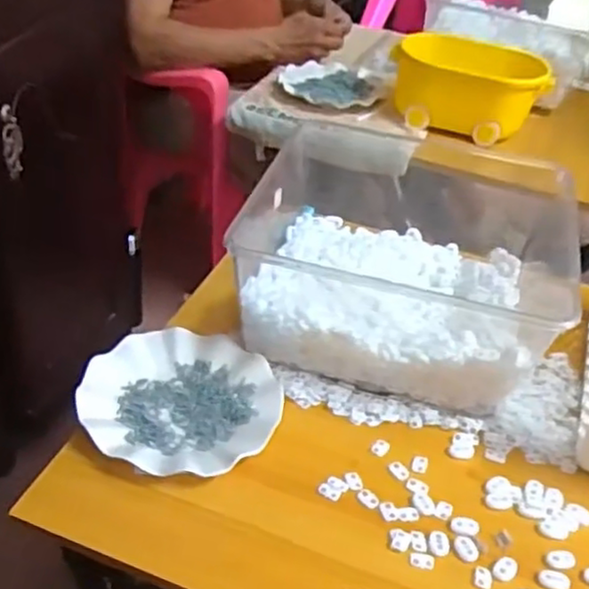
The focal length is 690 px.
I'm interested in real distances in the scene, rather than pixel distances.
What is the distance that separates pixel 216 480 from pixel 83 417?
5.16 inches

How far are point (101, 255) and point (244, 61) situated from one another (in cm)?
44.3

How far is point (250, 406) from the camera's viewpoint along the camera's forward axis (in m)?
0.630

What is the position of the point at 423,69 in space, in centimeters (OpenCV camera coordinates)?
(19.8, -34.2, 121.5)

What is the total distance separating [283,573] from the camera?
0.528 metres

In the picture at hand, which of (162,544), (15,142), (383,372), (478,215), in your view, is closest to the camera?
(162,544)

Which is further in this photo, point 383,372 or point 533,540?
point 383,372

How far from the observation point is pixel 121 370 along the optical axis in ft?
2.137

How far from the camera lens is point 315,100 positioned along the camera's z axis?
1.250 metres

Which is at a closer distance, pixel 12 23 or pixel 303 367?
pixel 303 367

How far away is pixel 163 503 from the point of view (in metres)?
0.551

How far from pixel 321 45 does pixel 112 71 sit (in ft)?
1.398

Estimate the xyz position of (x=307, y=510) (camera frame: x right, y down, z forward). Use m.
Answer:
(0.011, 0.186, 0.565)

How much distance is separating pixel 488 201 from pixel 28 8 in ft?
3.262

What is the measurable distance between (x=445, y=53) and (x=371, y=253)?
0.548 m

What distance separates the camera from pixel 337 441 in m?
0.624

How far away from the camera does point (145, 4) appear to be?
4.604 ft

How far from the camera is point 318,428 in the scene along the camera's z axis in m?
0.636

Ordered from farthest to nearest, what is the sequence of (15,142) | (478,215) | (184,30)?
(478,215) → (184,30) → (15,142)

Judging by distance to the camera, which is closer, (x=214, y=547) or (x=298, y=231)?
(x=214, y=547)

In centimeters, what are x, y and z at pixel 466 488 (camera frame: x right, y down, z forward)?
(15.0, 17.3, 59.5)

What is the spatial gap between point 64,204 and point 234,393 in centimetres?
55.8

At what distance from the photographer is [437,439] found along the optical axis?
2.102 ft
